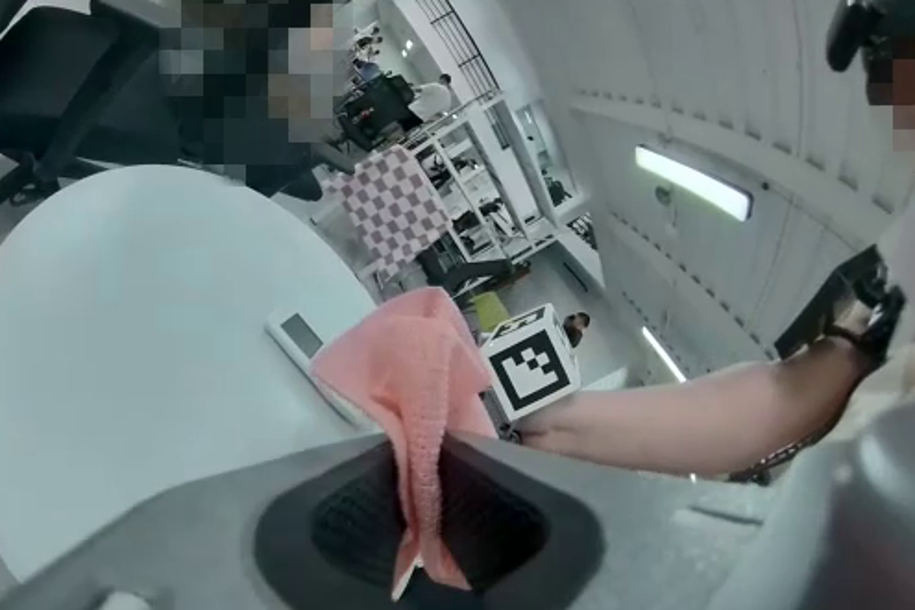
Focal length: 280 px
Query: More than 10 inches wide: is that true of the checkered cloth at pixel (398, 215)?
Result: Yes.
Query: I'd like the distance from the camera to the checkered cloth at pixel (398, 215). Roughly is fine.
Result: 71 inches.
